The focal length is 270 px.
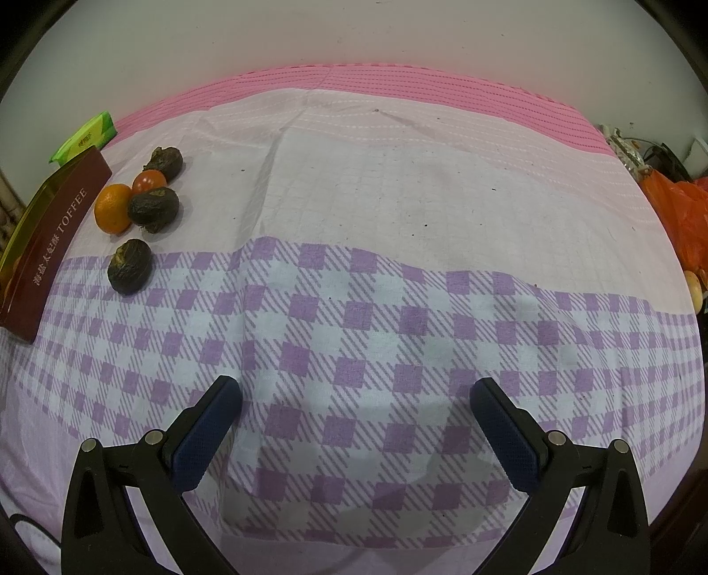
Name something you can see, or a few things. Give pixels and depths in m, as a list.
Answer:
- pink mat (398, 84): 0.204 m
- purple-checked cloth (376, 310): 0.098 m

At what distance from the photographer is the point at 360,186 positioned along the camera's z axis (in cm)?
12.5

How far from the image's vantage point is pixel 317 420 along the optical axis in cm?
8.0

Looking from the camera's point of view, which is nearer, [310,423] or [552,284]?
[310,423]

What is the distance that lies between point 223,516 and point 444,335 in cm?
10.4

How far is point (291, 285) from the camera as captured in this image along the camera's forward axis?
0.100 metres

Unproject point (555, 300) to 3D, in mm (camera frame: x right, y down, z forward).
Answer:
(93, 0, 102)

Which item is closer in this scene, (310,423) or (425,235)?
(310,423)

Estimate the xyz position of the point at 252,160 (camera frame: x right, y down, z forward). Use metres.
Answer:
(-0.060, -0.082, 0.137)

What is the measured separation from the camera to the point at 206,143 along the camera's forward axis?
0.506 ft

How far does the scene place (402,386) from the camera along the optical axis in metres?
0.086

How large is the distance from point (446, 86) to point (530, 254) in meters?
0.229

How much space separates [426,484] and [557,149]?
0.281 metres

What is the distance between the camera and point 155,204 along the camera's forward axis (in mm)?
115

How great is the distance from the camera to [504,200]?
12.8 centimetres

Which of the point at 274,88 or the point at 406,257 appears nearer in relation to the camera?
the point at 406,257

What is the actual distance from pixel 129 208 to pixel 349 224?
132 mm

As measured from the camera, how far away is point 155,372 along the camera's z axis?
86 millimetres
